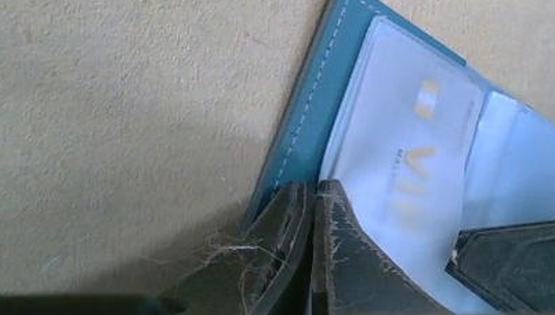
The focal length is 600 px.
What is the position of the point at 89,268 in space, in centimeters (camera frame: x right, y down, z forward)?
(-3.8, 2.2, 13.0)

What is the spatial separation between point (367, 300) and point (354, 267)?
11 millimetres

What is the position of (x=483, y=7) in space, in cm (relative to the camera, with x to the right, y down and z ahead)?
(7.1, -5.1, 19.2)

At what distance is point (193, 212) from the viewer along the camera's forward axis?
0.464ft

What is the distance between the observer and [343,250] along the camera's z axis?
0.314ft

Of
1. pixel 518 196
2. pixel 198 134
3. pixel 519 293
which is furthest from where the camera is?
pixel 518 196

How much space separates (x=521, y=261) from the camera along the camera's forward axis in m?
0.164

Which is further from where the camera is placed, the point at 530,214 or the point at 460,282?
the point at 530,214

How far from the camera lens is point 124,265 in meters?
0.134

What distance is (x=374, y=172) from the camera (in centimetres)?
16.5

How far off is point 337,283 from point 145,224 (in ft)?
0.208

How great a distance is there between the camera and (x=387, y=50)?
15.9cm

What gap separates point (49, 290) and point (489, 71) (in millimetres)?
151

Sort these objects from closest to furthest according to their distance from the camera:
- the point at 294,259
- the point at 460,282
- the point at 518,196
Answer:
1. the point at 294,259
2. the point at 460,282
3. the point at 518,196

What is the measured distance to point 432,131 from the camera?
0.575 feet

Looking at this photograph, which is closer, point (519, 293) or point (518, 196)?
point (519, 293)

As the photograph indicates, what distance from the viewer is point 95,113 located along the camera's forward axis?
0.124m

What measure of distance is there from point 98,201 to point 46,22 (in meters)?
0.037

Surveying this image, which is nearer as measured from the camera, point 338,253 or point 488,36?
point 338,253

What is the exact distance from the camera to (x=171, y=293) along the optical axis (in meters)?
0.081

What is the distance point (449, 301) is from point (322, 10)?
10.2cm

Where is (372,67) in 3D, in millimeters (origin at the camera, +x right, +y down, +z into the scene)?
(26, -24, 157)

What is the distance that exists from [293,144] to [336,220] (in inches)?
1.71
